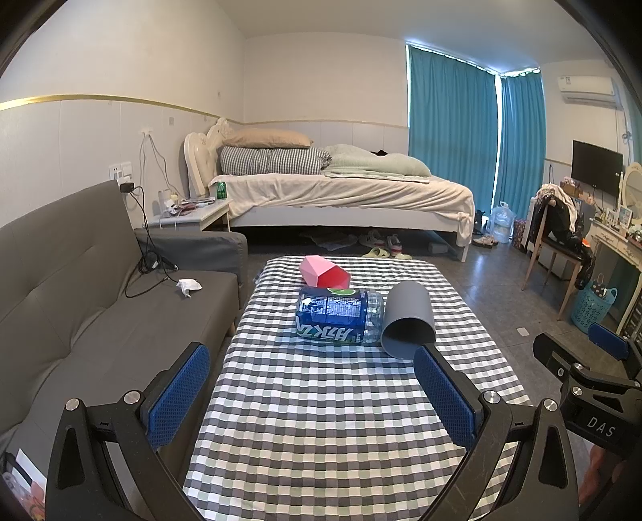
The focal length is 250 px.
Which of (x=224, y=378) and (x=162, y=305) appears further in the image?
(x=162, y=305)

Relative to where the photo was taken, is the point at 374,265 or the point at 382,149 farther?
the point at 382,149

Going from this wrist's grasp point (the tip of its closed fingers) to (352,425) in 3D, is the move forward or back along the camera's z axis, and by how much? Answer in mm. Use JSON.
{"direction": "forward", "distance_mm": 83}

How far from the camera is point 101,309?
2.153 feet

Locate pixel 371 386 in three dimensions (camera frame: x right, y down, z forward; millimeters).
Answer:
(68, 128, 259)

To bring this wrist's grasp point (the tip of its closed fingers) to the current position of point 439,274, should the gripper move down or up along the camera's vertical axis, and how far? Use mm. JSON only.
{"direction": "up", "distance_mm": 37}

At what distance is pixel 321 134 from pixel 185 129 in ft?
5.906

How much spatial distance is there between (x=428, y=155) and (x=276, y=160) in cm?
226.7

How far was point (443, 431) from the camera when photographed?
0.633 feet

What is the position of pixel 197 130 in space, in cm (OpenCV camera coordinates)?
(-91.8, -115.9, 156.1)

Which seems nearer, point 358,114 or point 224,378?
point 224,378

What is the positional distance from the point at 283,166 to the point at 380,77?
2.181 metres

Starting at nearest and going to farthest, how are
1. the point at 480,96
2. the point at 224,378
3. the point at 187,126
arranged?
the point at 224,378 → the point at 187,126 → the point at 480,96

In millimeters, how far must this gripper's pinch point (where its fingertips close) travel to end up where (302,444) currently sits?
143

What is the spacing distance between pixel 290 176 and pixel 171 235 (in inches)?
37.93

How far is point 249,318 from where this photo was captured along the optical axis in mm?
374

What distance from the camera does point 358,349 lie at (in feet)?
1.028

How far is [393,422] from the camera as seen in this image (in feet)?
0.702

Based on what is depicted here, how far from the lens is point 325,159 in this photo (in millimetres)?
1872

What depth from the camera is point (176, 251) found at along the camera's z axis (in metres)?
0.944

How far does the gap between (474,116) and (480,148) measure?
505mm

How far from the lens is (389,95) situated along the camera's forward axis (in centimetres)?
244.8

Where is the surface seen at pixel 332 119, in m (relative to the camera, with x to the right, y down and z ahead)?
(0.253, -1.942, 2.618)

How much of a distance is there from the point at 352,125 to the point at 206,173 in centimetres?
200.7

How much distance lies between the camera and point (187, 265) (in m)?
0.962

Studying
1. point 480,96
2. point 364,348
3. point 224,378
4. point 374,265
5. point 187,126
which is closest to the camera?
point 224,378

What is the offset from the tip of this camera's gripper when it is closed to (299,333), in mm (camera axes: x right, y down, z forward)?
(-17, 42, 188)
